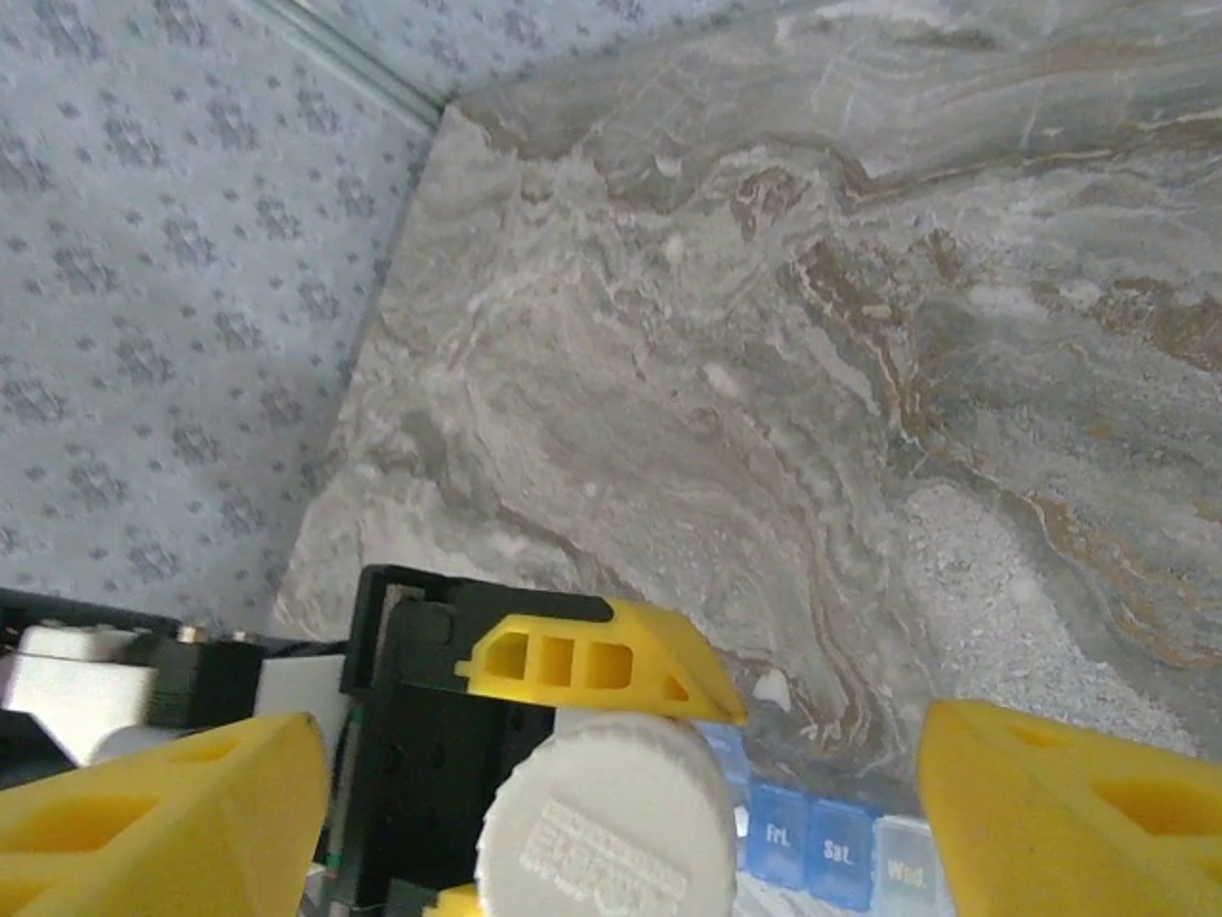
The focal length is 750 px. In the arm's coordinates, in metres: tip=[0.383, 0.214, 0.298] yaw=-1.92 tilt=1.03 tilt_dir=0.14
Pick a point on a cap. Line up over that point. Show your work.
Cap: pixel (608, 826)
Going straight down, the gripper lands at: (1062, 761)
Error right in the picture ≈ -0.022 m
Error up in the picture ≈ -0.011 m
Picture right, in the arm's axes = (cos(yaw), sin(yaw)) = (cos(-1.92), sin(-1.92)) = (-0.342, -0.940)
Picture up, in the arm's axes = (-sin(yaw), cos(yaw)) = (0.940, -0.342)
Move = error right × picture right + error up × picture up = -0.022 × (-0.342, -0.940) + (-0.011) × (0.940, -0.342) = (-0.003, 0.024) m
New position = tip + move = (0.383, 0.214) + (-0.003, 0.024) = (0.380, 0.238) m
Length of the move = √((-0.003)² + 0.024²) = 0.024 m
Lined up before moving (within 0.02 m)? 0.024 ≥ 0.02, so no
